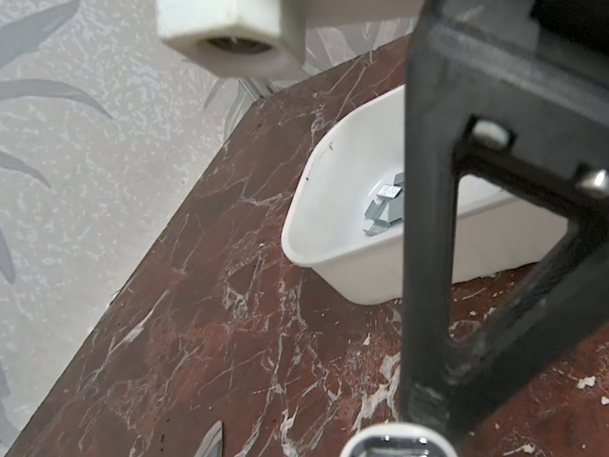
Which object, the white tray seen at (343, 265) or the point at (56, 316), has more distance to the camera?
point at (56, 316)
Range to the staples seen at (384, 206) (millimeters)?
383
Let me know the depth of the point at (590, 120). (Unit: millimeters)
74
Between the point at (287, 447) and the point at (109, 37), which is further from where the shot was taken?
point at (109, 37)
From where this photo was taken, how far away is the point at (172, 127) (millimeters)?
774
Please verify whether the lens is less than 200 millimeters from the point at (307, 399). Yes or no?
no
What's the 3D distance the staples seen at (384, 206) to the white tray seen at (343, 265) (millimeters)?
120
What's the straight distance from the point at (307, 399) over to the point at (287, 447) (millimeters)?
30
